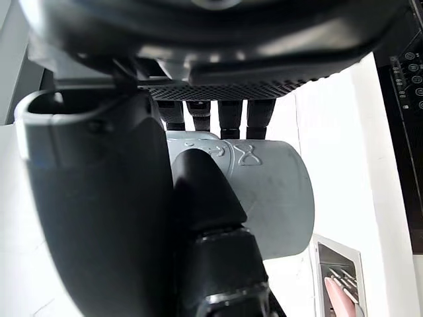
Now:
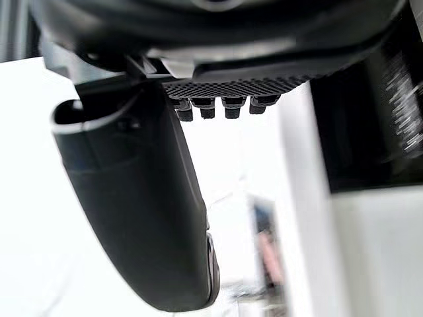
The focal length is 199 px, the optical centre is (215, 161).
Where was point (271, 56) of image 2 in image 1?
on the gripper
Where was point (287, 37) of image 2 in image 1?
on the gripper
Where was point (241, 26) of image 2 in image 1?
on the gripper
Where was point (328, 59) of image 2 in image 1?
on the gripper
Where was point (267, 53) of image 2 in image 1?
on the gripper
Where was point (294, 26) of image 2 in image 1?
on the gripper
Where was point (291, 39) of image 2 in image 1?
on the gripper
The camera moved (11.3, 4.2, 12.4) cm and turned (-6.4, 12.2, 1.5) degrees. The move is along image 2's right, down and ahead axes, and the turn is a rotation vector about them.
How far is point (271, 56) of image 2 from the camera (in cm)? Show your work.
In image 1: it moves with the camera, so can't triangulate
Depth by eye: about 4.8 cm
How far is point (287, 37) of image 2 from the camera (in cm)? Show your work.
In image 1: it moves with the camera, so can't triangulate
Depth by eye: about 4.4 cm
